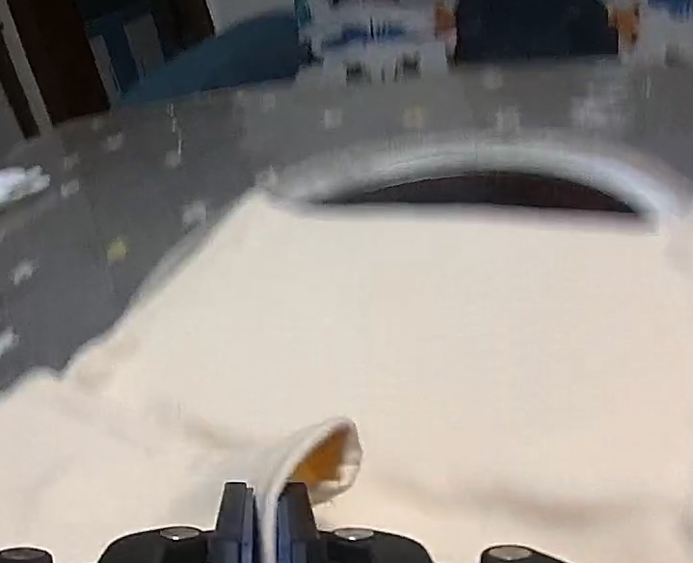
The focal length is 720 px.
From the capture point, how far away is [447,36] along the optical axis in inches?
69.35

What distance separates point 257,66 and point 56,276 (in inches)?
55.56

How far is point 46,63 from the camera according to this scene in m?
2.617

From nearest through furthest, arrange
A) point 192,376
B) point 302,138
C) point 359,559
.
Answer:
point 359,559, point 192,376, point 302,138

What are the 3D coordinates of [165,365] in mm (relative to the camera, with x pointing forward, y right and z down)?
(321, -83, 39)

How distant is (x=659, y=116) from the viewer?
47.4 centimetres

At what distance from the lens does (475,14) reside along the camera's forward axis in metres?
1.569

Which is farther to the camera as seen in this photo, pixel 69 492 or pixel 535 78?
pixel 535 78

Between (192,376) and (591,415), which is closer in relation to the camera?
(591,415)

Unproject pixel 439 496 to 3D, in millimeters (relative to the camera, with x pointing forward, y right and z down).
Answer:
(224, 31, 69)

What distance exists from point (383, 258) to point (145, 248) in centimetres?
17.5

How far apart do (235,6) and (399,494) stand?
2266mm

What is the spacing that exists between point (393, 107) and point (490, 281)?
11.79 inches

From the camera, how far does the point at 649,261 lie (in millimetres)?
314

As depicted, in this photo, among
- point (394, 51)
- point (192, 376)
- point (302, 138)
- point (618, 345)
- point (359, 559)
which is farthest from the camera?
point (394, 51)

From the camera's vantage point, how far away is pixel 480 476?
228 millimetres

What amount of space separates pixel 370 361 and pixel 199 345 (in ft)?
0.280

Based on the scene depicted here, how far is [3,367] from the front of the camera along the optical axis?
14.29 inches

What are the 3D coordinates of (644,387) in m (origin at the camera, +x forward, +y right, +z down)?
(0.246, 0.110, 0.037)

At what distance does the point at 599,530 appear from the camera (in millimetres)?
180

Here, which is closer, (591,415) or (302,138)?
(591,415)

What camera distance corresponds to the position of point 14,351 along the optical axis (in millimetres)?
375

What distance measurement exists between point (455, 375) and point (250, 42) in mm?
1651
